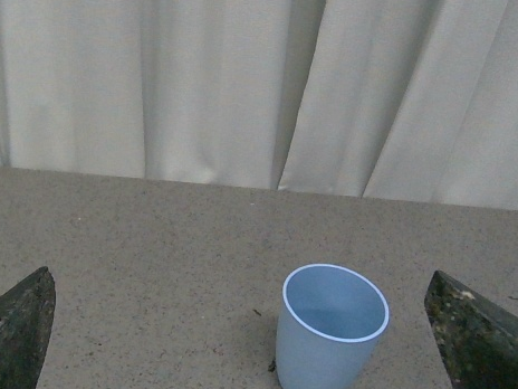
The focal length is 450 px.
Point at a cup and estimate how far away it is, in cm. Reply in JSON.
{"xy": [334, 318], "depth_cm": 38.7}
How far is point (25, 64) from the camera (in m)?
0.59
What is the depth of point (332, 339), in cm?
30.5
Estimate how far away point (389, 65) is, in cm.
56.4
